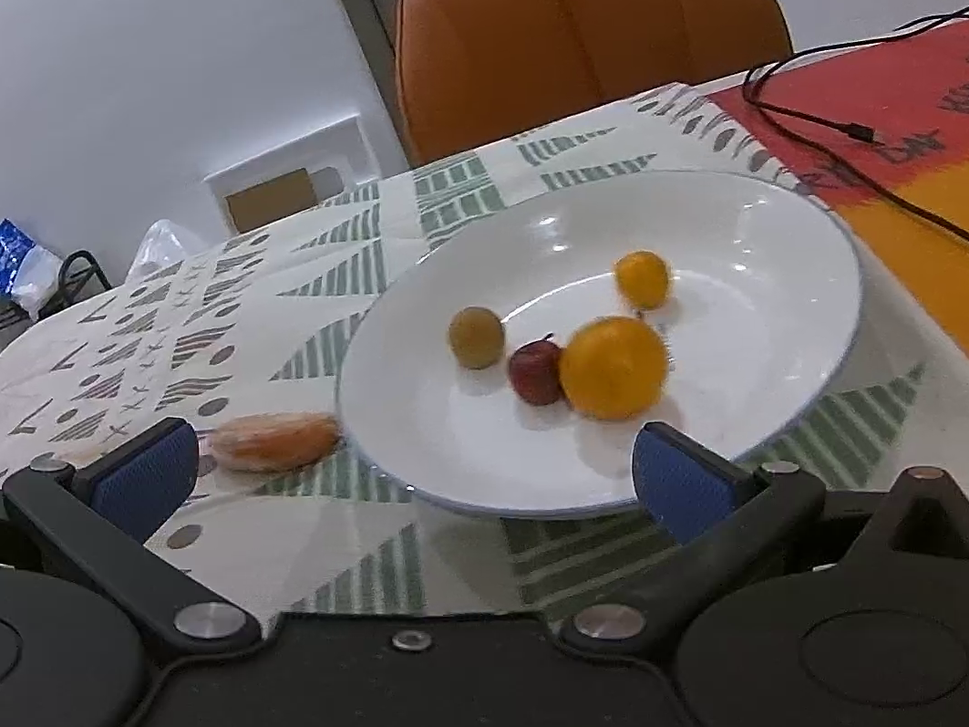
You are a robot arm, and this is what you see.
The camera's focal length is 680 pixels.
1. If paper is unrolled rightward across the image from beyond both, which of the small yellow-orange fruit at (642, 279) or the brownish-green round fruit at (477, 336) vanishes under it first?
the brownish-green round fruit
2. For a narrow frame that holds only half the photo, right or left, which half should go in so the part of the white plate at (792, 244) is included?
right
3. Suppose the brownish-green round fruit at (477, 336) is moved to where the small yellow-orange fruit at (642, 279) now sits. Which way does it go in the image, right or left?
right
